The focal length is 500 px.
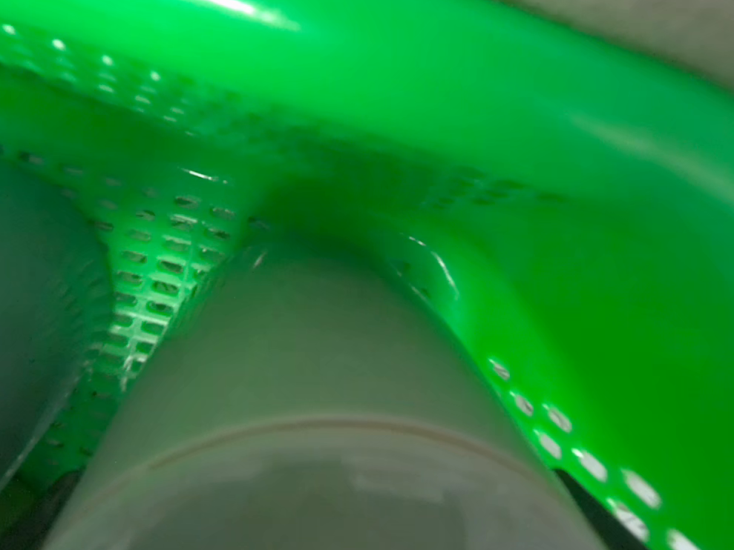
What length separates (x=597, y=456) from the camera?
5.12 inches

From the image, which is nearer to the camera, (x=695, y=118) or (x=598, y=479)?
(x=695, y=118)

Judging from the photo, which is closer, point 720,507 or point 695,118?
point 695,118

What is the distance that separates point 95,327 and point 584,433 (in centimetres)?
13.5

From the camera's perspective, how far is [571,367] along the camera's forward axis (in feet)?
0.439

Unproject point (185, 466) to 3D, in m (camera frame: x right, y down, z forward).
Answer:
(-0.020, 0.019, 0.054)

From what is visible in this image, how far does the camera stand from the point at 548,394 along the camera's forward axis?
14.4 centimetres

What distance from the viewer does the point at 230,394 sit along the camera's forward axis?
62 millimetres

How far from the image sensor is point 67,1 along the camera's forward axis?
0.054 m

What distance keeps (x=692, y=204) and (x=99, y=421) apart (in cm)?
17.2

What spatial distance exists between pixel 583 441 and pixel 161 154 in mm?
136

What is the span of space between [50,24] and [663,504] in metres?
0.137

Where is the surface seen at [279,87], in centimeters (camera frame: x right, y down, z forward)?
(-1.2, -2.3, 6.3)

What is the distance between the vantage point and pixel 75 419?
16.2cm

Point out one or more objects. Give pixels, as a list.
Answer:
- grey-green tea canister (301, 368)

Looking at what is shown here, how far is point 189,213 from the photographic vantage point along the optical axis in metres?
0.150

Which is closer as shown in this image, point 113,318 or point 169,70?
point 169,70

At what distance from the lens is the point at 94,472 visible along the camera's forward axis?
60 mm
